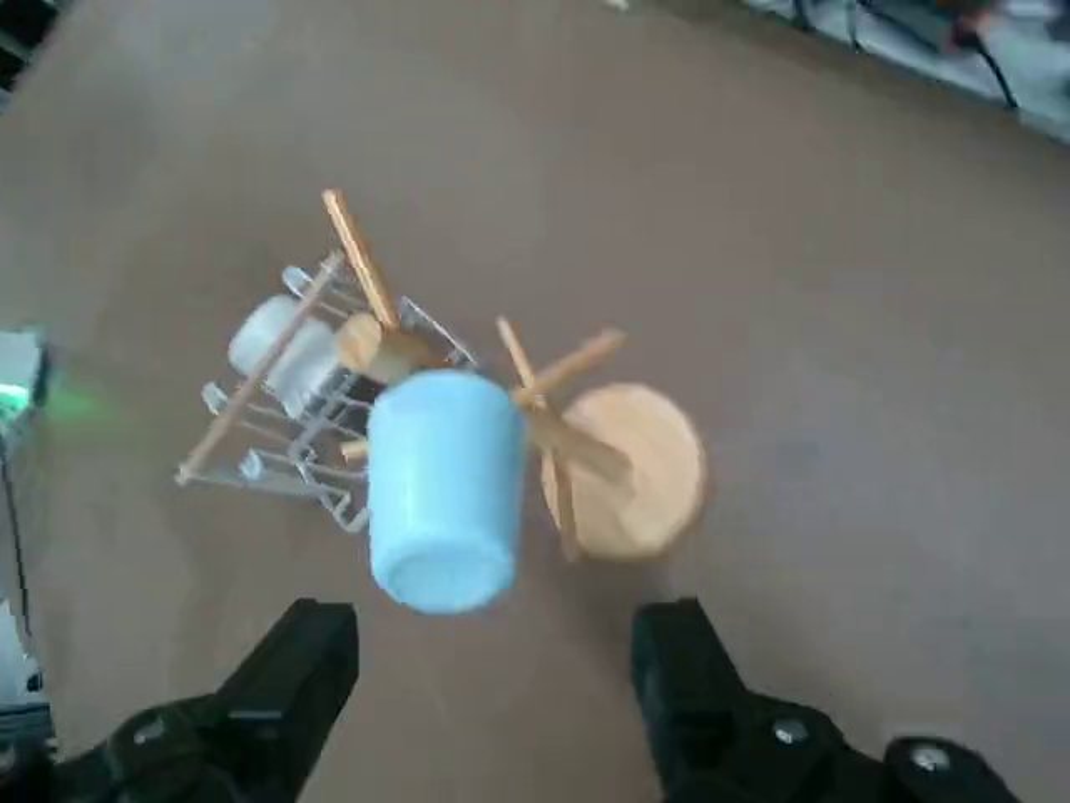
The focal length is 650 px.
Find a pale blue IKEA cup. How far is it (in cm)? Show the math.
Pixel: (447, 434)
Edges: (446, 370), (446, 613)
Apparent size = 613 − 370 = 243 px
Real size ≈ 10.4 cm
Depth = focal length × real size / apparent size = 650 × 10.4 / 243 = 27.8 cm
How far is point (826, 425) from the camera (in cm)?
50.4
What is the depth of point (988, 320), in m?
0.471
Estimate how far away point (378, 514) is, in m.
0.263
